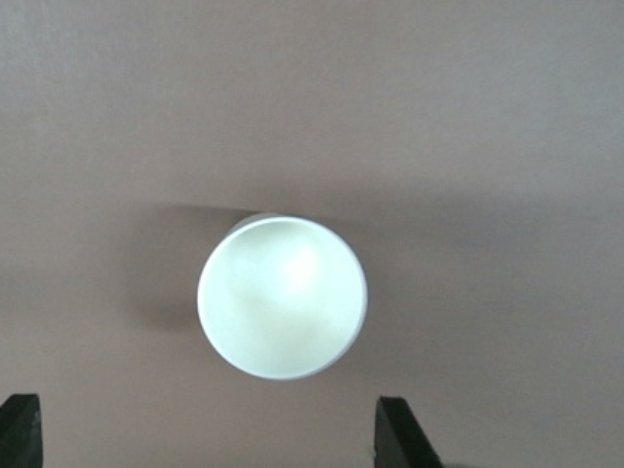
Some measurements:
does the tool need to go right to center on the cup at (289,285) Yes.
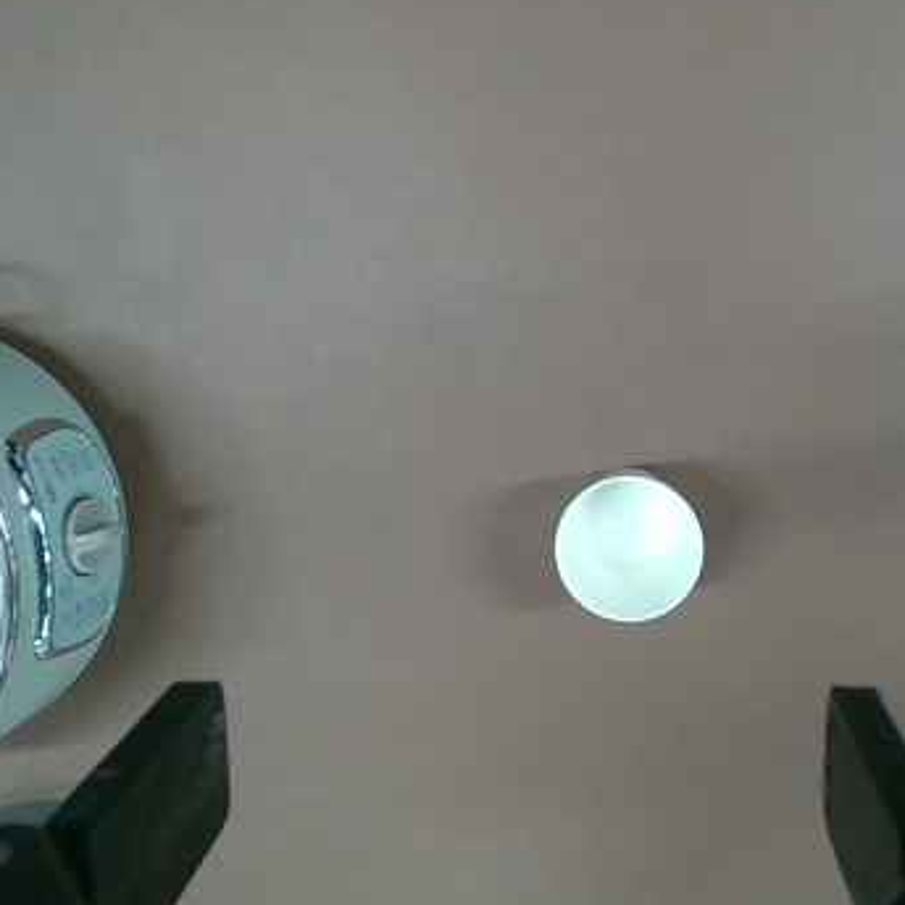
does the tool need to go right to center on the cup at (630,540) Yes.
